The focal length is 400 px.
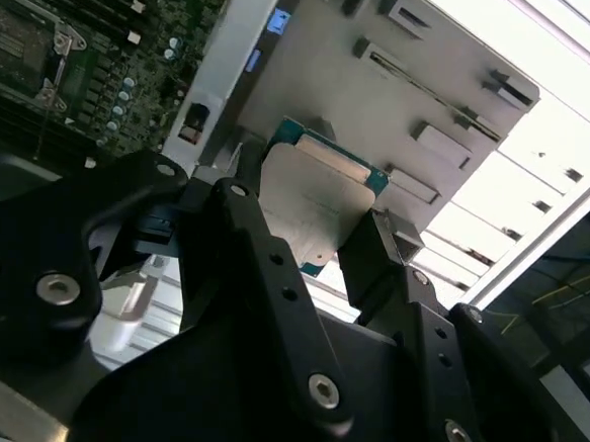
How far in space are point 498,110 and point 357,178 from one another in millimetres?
277

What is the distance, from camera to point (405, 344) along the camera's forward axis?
92mm

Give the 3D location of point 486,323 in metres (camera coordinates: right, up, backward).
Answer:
(0.053, -0.028, -0.113)

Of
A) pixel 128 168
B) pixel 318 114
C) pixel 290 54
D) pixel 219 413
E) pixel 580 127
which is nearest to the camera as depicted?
pixel 219 413

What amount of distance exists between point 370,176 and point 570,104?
324mm

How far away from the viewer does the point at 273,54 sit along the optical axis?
0.324 metres

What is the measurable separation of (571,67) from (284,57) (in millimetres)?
246

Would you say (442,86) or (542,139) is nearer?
(442,86)

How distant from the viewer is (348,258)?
0.483ft

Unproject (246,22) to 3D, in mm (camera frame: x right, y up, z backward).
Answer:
(-20, 84, -166)

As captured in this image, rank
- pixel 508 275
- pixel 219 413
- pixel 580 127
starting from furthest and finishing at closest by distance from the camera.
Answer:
pixel 508 275 → pixel 580 127 → pixel 219 413

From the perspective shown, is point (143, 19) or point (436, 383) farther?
point (143, 19)

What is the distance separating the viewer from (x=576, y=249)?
1413 millimetres

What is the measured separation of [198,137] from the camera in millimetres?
192

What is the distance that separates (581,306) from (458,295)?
144.4cm

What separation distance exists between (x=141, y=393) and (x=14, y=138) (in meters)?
0.372

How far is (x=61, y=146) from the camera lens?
1.128 ft

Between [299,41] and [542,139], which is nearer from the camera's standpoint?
[299,41]

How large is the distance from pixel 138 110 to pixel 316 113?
0.152 metres

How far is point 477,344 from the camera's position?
4.15 inches

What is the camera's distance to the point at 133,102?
12.94 inches

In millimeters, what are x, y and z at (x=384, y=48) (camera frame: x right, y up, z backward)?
(72, 141, -325)

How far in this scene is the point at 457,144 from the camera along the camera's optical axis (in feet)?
1.168
